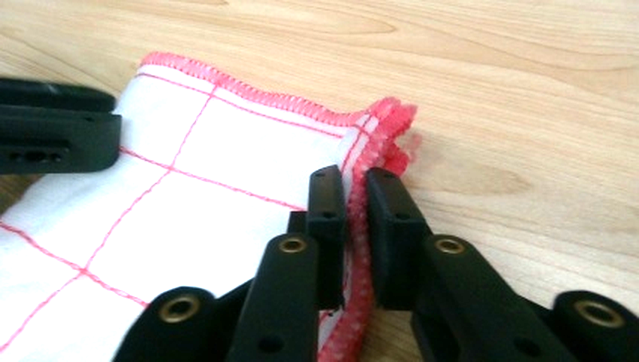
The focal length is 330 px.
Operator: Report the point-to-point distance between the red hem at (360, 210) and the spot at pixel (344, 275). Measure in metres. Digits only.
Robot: 0.018
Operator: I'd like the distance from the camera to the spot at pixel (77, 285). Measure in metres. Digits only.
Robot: 0.091
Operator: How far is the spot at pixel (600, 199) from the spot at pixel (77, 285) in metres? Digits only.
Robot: 0.159
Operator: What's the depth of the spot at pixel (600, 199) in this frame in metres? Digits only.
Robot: 0.104
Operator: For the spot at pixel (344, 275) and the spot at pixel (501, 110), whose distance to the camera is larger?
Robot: spot at pixel (501, 110)
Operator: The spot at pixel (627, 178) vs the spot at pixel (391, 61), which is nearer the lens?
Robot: spot at pixel (627, 178)
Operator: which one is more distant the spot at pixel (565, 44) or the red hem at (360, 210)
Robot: spot at pixel (565, 44)
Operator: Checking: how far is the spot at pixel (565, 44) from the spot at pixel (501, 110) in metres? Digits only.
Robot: 0.045
